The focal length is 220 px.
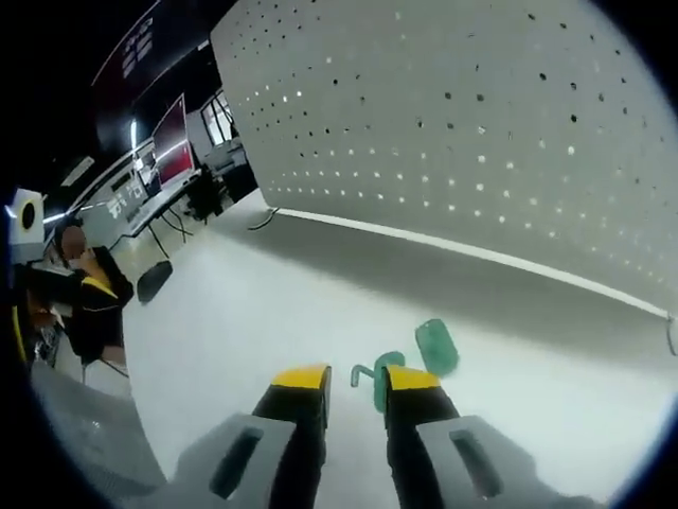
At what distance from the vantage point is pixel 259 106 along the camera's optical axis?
0.756 feet

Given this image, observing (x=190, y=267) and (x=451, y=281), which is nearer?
(x=451, y=281)

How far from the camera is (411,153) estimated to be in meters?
0.18

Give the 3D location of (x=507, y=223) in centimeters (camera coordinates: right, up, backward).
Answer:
(14.0, 3.4, -16.5)

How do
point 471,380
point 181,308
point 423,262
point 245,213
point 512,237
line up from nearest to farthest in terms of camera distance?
point 471,380
point 512,237
point 423,262
point 181,308
point 245,213

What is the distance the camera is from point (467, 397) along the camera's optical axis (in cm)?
11.6

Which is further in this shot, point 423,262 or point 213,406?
point 423,262

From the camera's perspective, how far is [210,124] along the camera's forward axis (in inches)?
162.79

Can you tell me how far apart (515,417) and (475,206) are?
175 mm

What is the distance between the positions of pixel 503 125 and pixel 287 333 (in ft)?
0.81

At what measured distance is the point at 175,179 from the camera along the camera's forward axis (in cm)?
51.7

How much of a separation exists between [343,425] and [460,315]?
0.404ft

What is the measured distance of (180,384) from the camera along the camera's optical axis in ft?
0.51

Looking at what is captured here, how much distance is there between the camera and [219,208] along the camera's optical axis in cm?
69.7

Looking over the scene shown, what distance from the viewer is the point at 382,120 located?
6.71 inches

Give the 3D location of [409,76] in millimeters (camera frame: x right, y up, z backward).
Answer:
(45, 145, -128)

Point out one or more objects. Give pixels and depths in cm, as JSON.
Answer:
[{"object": "upright perforated mounting plate", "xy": [467, 127], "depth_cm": 13.4}, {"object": "white tabletop", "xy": [265, 308], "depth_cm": 21.7}]

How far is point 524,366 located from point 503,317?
0.156ft
